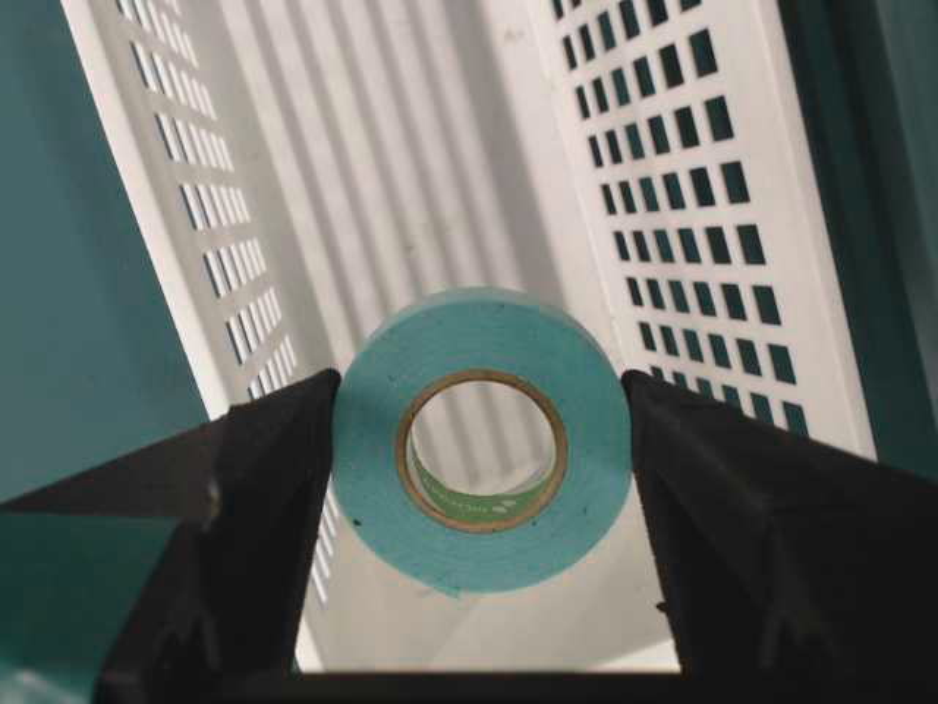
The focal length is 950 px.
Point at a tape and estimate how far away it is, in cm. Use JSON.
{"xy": [458, 541], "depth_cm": 16.4}
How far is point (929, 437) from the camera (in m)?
0.363
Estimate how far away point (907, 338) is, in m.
0.355
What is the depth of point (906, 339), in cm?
35.5
